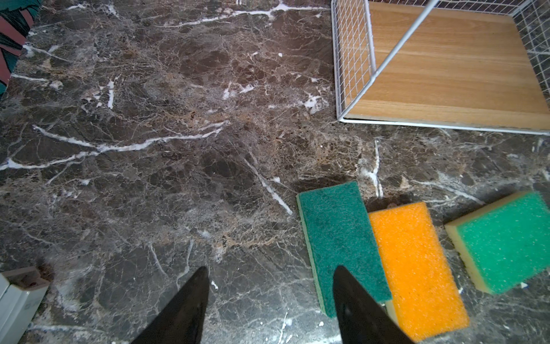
Q: If the image is covered over from the bottom upward, is the orange sponge seen at <426, 308> hidden before the table green sponge seen at <341, 241>?
A: yes
Q: Suppose the orange sponge seen at <426, 308> stays put and the table green sponge seen at <341, 241> is blown toward it. Would the table green sponge seen at <341, 241> drift to the right in the photo?
A: yes
Q: When passing the table green sponge seen at <341, 241> over to the orange sponge seen at <426, 308>, does the object travel leftward in the photo?
A: no
Q: If the image is covered over from the top downward, is the table green sponge seen at <341, 241> hidden before the orange sponge seen at <426, 308>?
A: yes
